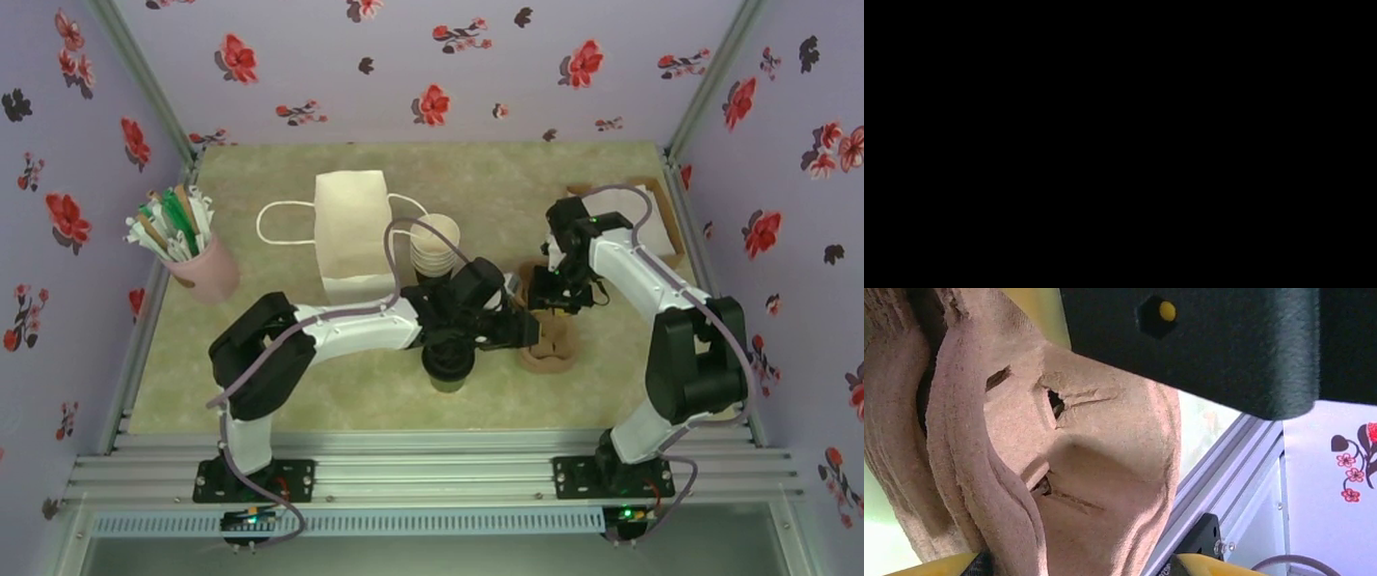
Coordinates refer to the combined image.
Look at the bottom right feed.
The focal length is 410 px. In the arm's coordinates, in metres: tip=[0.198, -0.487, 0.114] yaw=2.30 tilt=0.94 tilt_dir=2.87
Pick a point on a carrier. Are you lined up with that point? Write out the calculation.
Carrier: pixel (1054, 463)
Spot straight below the gripper: (1051, 538)
Offset right in the picture ≈ 0.047 m
Offset up in the picture ≈ 0.008 m
Picture right, in the arm's axes = (cos(yaw), sin(yaw)) = (cos(2.30), sin(2.30)) = (-0.666, 0.746)
Picture up, in the arm's axes = (-sin(yaw), cos(yaw)) = (-0.746, -0.666)
Move = offset right × picture right + offset up × picture up = 0.047 × (-0.666, 0.746) + 0.008 × (-0.746, -0.666) = (-0.037, 0.030) m
New position = tip + move = (0.198, -0.487) + (-0.037, 0.030) = (0.161, -0.457) m
Length of the move = √((-0.037)² + 0.030²) = 0.048 m
Lined up (within 0.02 m)? 0.048 ≥ 0.02, so no
